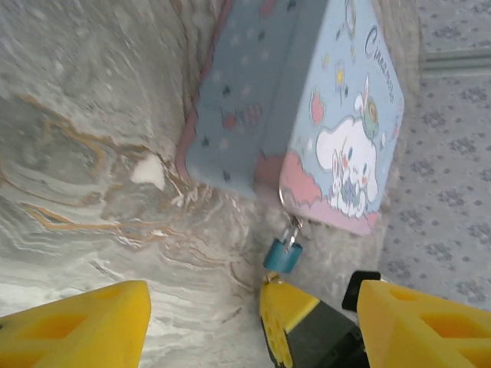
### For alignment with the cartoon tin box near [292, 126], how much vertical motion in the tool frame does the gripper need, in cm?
up by 3.8 cm

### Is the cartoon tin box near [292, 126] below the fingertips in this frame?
no

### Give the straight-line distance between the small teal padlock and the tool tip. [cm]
14.0 cm

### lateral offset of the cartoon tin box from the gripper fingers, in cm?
right by 1.7 cm

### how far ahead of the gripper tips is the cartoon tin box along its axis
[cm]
6.0 cm

